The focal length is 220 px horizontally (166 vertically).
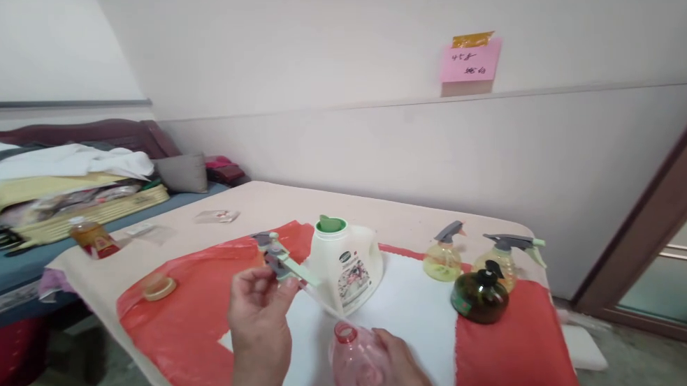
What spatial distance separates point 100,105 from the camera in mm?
1271

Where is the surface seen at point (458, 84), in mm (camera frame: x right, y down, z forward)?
(343, -432, 637)

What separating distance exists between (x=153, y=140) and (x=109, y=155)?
19.83 inches

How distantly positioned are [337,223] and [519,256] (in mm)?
494

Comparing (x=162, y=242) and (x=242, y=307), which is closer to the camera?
(x=242, y=307)

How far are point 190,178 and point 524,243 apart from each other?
52.60 inches

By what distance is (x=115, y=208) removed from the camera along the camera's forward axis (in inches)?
36.40

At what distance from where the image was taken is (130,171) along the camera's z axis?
3.082 ft

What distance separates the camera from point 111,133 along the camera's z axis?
4.012ft

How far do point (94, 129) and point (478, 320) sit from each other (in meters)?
2.044

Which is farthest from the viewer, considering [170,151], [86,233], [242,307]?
[170,151]

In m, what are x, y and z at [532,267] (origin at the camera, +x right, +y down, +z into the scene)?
(0.446, 0.235, 0.570)

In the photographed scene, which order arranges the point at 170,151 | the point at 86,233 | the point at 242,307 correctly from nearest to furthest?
the point at 242,307 < the point at 86,233 < the point at 170,151

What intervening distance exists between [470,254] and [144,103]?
2.089 metres

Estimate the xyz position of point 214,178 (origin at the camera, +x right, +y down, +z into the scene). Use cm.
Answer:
(-77.9, -11.7, 129.7)

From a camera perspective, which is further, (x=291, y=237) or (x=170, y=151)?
(x=170, y=151)

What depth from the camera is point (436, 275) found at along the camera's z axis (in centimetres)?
54.7

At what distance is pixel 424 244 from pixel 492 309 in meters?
0.247

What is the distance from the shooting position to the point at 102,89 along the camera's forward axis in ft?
4.112

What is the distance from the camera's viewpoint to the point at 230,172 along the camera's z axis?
4.150 ft

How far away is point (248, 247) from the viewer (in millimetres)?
661

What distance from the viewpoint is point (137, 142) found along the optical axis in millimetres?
1313

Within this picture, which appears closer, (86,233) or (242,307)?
(242,307)
